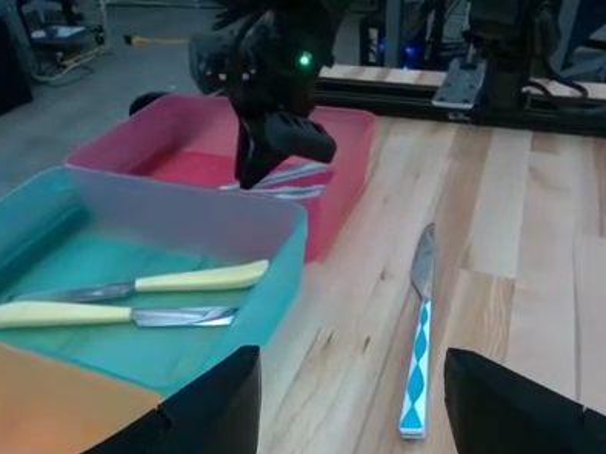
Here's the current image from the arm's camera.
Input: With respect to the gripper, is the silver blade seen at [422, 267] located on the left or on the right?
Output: Right
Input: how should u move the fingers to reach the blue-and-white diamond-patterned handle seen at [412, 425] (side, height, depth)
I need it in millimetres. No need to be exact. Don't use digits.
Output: Right: fifty millimetres; down: one hundred twenty millimetres; forward: one hundred forty-four millimetres
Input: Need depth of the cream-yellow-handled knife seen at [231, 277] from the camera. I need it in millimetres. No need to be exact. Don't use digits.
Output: Three hundred eighty-nine millimetres
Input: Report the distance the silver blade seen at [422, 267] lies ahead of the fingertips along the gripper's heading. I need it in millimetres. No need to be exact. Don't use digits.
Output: Two hundred ninety-five millimetres
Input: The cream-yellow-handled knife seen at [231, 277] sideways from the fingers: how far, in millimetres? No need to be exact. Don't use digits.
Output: Left: seventy millimetres
